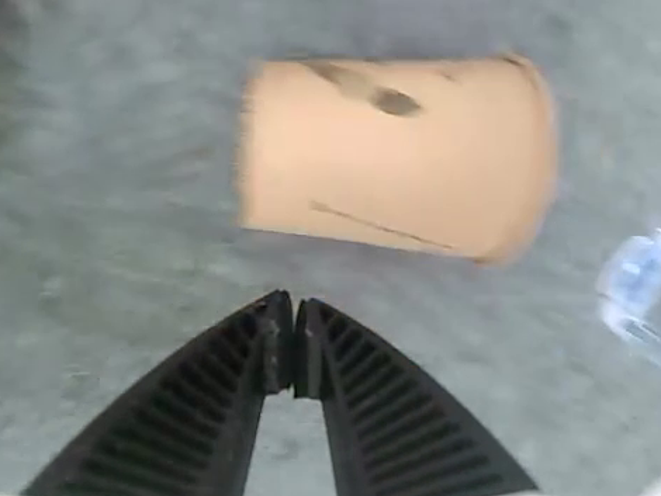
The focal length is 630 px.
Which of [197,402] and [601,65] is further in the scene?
[601,65]

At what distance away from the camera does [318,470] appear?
309mm

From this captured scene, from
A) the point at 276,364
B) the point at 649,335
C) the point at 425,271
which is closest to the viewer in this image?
the point at 276,364

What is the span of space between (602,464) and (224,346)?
353 mm

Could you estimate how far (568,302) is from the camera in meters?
0.33

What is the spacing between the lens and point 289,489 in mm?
307

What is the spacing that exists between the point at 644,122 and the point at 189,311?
22.5 centimetres

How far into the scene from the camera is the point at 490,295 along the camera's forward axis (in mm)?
304

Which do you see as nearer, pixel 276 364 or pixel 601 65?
pixel 276 364

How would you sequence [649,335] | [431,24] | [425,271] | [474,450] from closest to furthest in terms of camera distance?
[474,450]
[431,24]
[425,271]
[649,335]

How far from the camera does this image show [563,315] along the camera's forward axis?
0.33 m

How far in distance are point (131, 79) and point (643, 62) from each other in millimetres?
221

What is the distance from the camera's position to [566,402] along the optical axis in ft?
1.17

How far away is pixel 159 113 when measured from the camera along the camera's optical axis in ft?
0.71

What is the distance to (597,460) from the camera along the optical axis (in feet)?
1.28

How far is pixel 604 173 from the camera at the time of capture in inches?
11.75

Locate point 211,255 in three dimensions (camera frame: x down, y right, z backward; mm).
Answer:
(3, -45, -244)

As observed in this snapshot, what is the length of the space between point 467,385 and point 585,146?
0.13m

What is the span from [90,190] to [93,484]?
0.15 meters

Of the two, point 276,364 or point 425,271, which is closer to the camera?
point 276,364

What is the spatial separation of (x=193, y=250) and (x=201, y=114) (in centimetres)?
5.2

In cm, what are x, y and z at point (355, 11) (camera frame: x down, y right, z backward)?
(-8.5, 0.9, -22.5)

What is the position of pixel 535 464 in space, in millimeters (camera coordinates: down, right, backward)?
(124, 117, -370)
